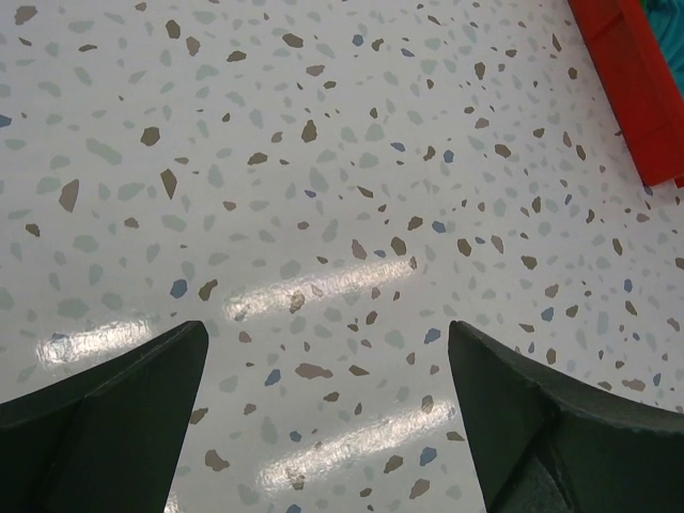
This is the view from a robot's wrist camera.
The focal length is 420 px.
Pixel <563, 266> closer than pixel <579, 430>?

no

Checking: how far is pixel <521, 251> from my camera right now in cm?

43.4

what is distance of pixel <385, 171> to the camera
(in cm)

41.0

